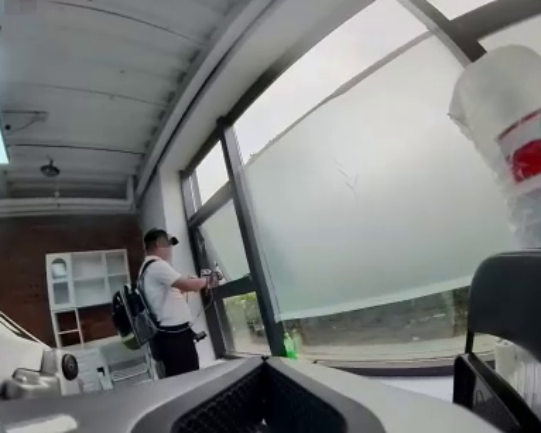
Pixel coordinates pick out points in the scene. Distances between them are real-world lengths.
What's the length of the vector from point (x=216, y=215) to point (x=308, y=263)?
1.10 m
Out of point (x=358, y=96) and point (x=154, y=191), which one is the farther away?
point (x=154, y=191)
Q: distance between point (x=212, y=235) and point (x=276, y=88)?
1.42 m
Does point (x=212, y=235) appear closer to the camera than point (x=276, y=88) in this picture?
no
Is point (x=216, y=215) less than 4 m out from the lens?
yes
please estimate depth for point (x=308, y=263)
1.28 m
